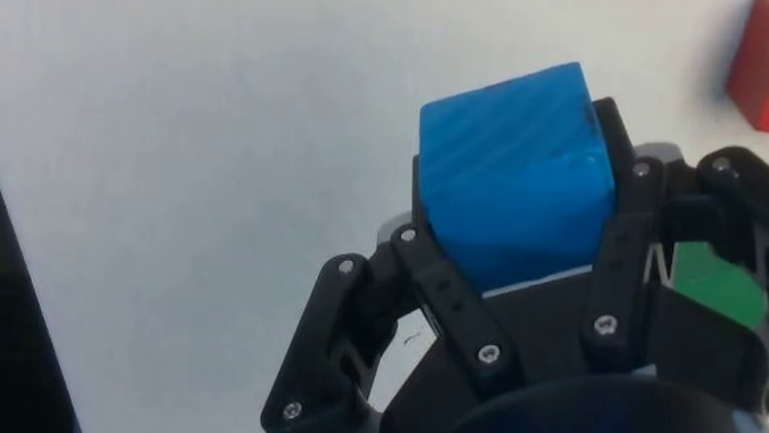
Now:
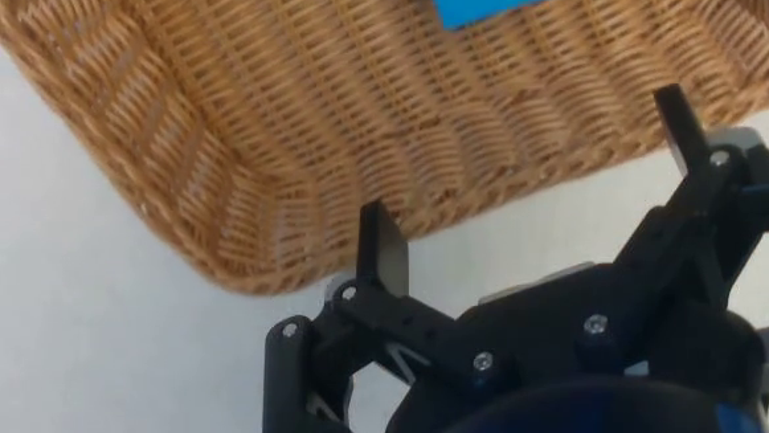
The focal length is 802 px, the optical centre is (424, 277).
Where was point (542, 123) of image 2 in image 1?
out of view
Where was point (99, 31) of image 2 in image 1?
out of view
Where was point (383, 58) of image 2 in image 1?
out of view
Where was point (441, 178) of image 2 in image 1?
out of view
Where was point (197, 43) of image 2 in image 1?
out of view
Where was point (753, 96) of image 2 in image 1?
out of view
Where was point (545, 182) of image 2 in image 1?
out of view
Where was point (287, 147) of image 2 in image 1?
out of view
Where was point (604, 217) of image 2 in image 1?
out of view
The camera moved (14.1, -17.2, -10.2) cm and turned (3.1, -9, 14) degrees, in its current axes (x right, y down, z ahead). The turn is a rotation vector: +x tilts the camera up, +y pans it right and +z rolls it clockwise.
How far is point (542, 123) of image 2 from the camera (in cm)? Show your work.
Same point in image 1: out of view, so can't triangulate
Depth ≈ 36.6 cm
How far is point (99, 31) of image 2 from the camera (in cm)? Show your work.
Same point in image 1: out of view, so can't triangulate
Depth ≈ 34.8 cm
